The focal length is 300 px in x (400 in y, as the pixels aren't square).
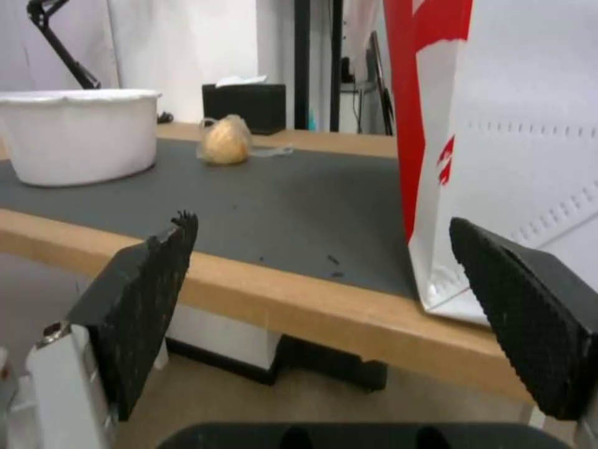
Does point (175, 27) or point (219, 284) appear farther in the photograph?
point (175, 27)

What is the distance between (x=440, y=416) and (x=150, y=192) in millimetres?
1094

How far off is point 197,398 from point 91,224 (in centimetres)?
95.7

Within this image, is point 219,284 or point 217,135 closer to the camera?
point 219,284

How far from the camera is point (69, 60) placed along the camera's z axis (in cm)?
87.0

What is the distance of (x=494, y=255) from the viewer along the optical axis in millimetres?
97

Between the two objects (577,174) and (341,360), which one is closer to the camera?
(577,174)

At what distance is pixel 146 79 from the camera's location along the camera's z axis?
103.3 cm

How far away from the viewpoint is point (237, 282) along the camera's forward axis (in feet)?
0.90

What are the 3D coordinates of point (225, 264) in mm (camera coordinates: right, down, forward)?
(-73, 29, 294)

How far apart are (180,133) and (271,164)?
1.371 feet

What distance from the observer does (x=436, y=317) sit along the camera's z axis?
9.13 inches

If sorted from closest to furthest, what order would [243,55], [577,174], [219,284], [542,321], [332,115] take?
[542,321] → [577,174] → [219,284] → [243,55] → [332,115]

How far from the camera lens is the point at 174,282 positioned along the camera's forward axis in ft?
0.34

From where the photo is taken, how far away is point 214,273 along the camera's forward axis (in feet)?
0.93

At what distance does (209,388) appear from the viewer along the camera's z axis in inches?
47.23

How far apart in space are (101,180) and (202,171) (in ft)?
0.49

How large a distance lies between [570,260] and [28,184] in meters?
0.64

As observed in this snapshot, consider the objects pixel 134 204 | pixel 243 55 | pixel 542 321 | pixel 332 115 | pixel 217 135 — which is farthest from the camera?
pixel 332 115

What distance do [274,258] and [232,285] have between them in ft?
0.16

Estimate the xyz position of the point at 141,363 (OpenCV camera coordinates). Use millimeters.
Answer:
(-45, 29, 85)

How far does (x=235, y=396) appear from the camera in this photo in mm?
1170

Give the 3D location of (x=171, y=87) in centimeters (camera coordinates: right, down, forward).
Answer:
(-43.2, -34.4, 101.3)
